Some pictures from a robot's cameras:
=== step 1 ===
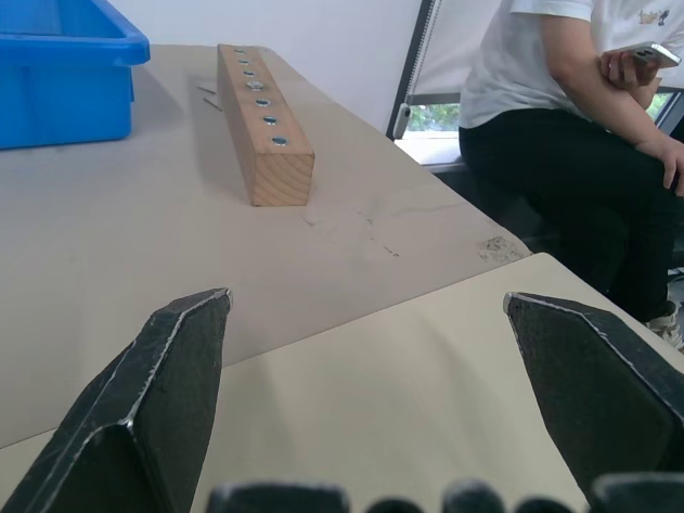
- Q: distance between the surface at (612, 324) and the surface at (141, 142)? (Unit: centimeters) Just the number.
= 29.3
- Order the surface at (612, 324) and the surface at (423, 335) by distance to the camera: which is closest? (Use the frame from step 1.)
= surface at (612, 324)
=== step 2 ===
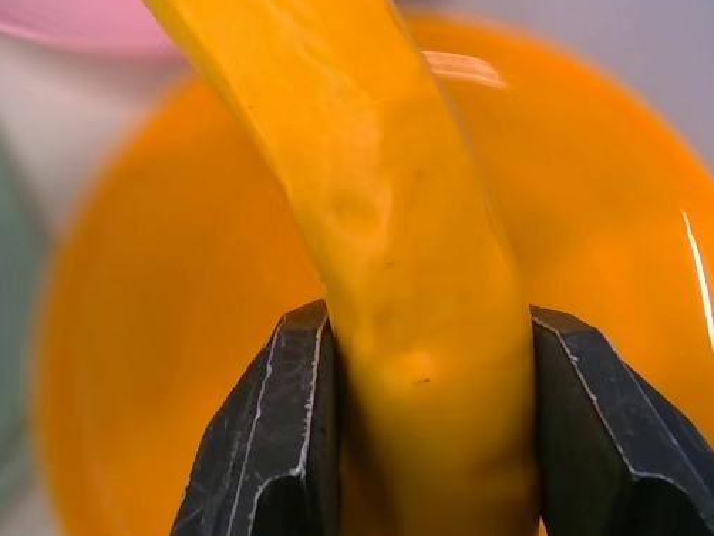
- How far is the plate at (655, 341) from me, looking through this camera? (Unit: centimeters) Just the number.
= 16.8
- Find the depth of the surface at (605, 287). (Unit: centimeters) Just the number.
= 17.4
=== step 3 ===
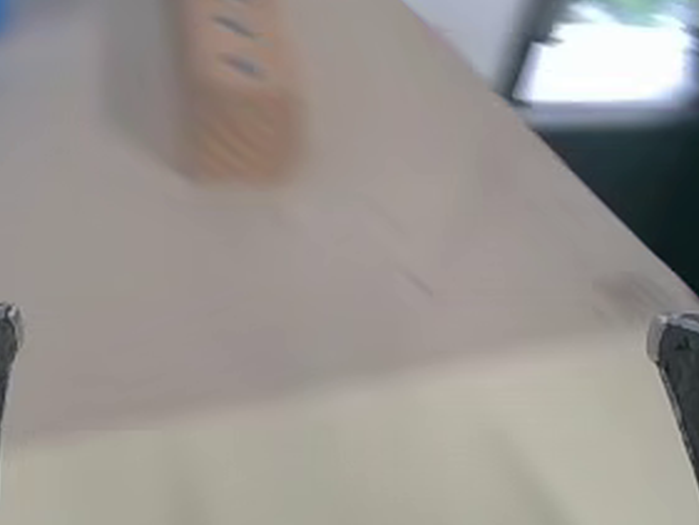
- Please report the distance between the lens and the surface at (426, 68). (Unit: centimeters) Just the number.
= 42.0
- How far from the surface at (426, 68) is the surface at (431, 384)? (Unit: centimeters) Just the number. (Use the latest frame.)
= 19.1
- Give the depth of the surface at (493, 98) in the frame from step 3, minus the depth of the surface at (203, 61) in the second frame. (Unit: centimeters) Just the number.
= 33.3
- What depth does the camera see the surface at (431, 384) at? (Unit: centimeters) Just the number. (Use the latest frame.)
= 26.8
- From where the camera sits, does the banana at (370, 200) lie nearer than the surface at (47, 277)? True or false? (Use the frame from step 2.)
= true
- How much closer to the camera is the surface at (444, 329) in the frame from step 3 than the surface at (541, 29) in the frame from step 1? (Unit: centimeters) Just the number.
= 56.2
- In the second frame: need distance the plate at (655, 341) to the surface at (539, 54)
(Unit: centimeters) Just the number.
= 9.6
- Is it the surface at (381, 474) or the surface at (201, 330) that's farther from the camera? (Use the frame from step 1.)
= surface at (381, 474)
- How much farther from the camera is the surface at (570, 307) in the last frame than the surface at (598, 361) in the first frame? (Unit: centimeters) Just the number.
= 24.0
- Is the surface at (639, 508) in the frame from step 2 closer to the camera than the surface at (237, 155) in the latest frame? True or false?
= true
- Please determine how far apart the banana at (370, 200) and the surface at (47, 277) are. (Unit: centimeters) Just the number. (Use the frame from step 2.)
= 12.9
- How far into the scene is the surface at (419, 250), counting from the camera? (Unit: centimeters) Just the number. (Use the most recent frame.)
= 31.8
